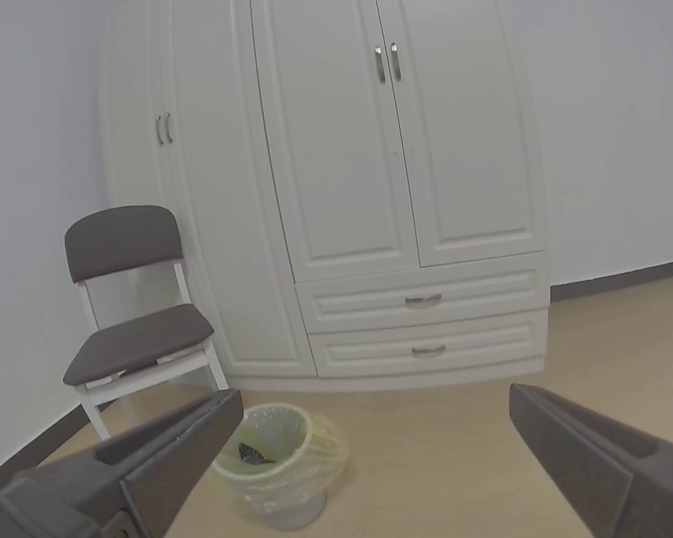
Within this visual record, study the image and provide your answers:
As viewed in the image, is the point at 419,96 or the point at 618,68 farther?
the point at 618,68

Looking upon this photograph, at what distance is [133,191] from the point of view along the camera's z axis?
1023mm

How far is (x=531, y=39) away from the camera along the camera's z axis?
93.3 cm

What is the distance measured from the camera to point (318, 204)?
865mm

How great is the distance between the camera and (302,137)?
2.680 feet

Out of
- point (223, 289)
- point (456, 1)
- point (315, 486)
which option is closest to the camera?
point (315, 486)

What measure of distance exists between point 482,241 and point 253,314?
0.79m

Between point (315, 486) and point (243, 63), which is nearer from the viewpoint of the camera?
point (315, 486)

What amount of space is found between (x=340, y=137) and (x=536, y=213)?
2.018 ft

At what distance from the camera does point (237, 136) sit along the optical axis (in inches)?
33.94

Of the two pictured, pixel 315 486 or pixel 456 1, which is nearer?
pixel 315 486

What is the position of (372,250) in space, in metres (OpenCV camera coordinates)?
(0.108, -0.056, 0.864)

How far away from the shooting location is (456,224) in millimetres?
784

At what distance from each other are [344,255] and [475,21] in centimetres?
79.9

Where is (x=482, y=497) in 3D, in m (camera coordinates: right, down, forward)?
(0.316, 0.531, 0.525)

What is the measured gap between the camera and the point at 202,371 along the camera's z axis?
3.977ft

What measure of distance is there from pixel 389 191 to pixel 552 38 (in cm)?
120.5

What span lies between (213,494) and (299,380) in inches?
19.58

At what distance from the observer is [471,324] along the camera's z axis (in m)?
0.85

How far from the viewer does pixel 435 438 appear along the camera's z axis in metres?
0.75

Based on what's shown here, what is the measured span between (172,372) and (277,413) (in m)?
0.28

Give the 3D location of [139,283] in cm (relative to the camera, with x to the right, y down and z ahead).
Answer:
(-84.3, 7.2, 113.9)

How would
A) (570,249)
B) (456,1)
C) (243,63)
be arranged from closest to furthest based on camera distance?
(456,1)
(243,63)
(570,249)
